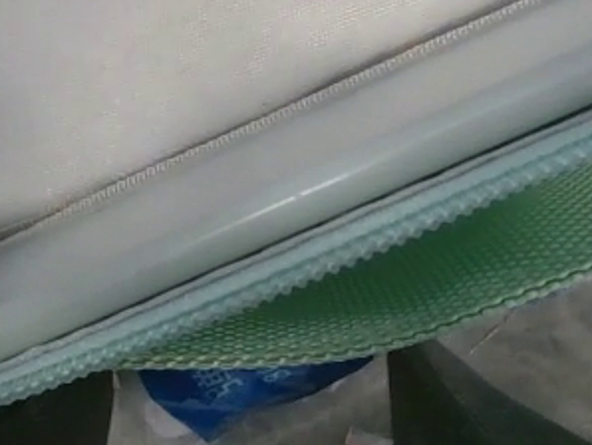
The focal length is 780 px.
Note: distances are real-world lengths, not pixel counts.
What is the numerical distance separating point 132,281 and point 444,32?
85mm

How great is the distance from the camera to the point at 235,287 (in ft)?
0.245

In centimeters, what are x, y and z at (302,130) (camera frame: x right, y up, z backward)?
(0.1, 1.6, -13.2)

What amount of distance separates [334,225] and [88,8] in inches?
3.45

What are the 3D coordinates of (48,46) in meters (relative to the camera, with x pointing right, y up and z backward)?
(-0.045, 0.032, -0.143)

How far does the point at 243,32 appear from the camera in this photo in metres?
0.141

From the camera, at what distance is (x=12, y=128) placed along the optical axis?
0.480 ft

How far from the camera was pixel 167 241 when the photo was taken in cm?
7.7

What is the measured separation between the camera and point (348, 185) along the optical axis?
0.243ft

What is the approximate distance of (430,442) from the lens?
4.20 inches

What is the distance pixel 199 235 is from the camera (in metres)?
0.076

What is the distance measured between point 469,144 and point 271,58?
0.076m

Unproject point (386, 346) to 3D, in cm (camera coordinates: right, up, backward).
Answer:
(1.1, -1.5, -9.7)

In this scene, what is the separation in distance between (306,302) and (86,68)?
7.2 cm

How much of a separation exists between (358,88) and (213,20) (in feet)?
0.096

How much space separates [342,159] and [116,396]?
112 mm

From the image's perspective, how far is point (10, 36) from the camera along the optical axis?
0.468ft

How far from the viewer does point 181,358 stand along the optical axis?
0.090 meters
